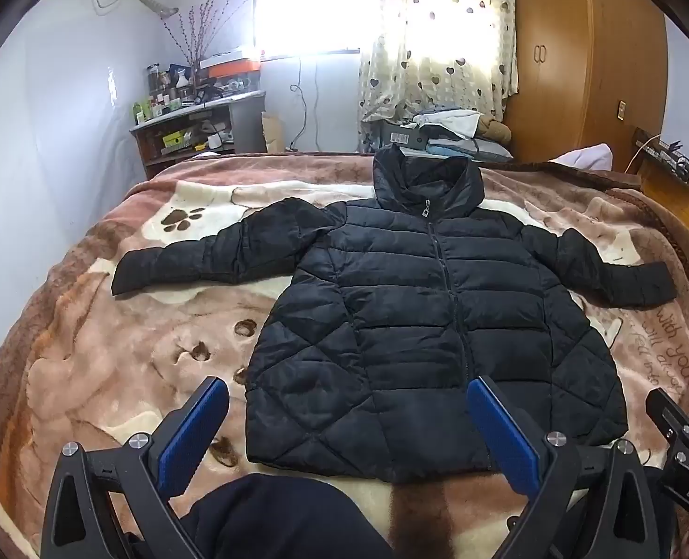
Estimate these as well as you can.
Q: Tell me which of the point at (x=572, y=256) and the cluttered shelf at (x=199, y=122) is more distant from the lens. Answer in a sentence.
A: The cluttered shelf at (x=199, y=122) is the farther one.
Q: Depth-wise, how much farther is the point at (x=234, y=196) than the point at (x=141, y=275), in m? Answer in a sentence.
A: The point at (x=234, y=196) is 0.265 m farther back.
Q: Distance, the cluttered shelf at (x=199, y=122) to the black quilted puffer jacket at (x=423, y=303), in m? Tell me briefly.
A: About 1.679 m, straight-line.
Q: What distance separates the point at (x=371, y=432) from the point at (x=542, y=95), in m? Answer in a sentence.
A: I'd say 1.495 m.
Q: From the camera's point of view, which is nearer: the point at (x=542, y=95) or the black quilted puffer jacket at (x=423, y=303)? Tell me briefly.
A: The black quilted puffer jacket at (x=423, y=303), I think.
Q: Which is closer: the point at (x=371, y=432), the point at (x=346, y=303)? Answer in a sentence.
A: The point at (x=371, y=432) sits closer.
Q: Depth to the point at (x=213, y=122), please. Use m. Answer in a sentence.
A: It's 1.334 m away.
